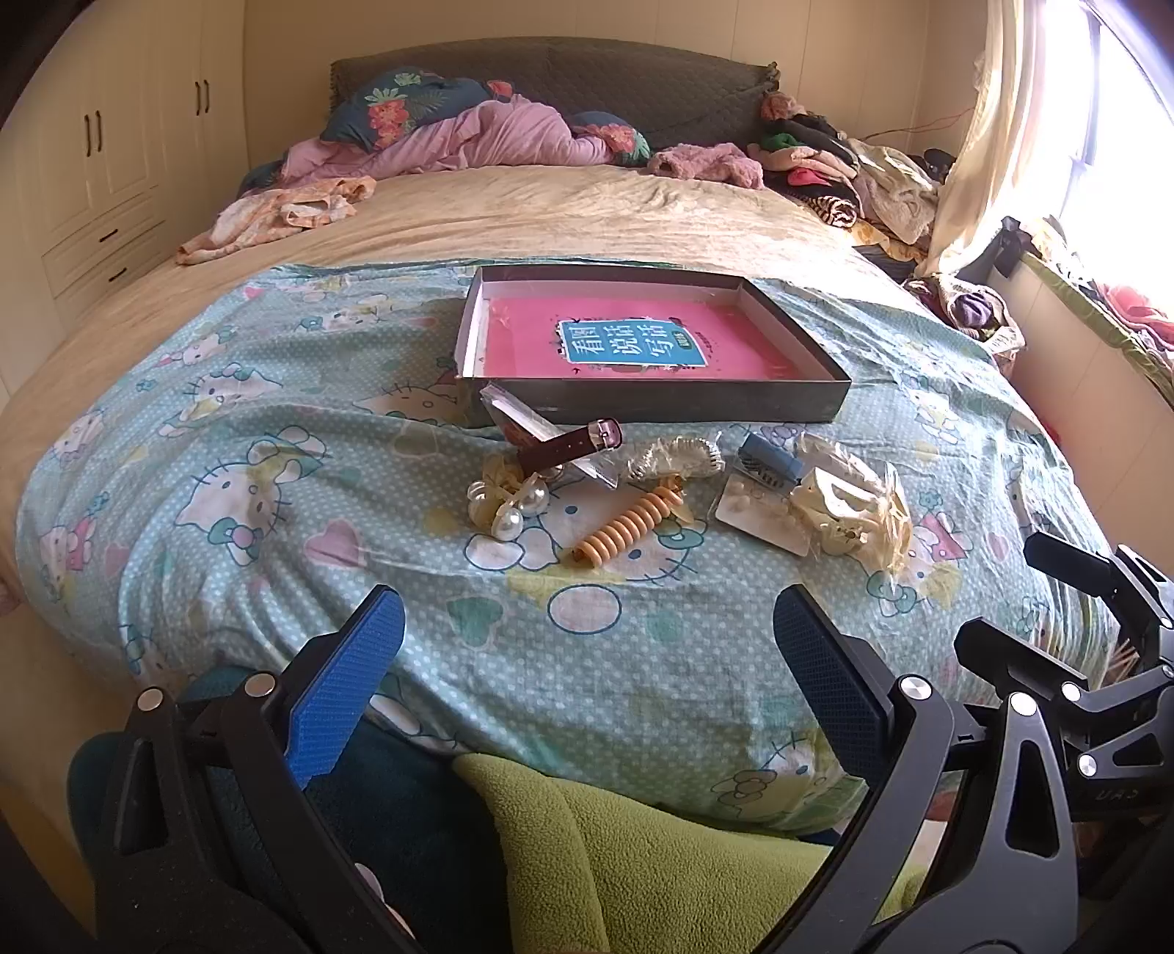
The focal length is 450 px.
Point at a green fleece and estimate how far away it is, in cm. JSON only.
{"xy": [623, 858], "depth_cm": 12.6}
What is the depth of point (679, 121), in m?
1.129
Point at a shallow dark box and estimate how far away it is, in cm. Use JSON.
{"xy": [660, 403], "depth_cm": 31.0}
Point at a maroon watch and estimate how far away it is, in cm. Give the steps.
Position in the image: (569, 442)
Edges: (518, 463), (620, 429)
Size in pixels = sqrt((620 - 518)**2 + (463 - 429)**2) = 108 px
Physical size ~ 6.0 cm
Distance from the camera = focal length * physical size / size in pixels = 450 * 6.0 / 108 = 25.0 cm
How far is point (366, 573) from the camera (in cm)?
21.5
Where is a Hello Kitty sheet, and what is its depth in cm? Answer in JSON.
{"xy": [293, 439], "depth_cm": 27.0}
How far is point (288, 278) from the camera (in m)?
0.430
